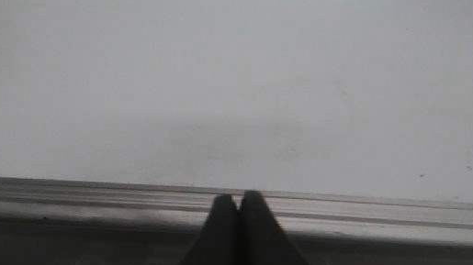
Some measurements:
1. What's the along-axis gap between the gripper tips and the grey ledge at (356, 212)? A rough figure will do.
74 mm.
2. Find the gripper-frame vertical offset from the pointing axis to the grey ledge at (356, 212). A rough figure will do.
Down by 45 mm.
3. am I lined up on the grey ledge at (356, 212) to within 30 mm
No.
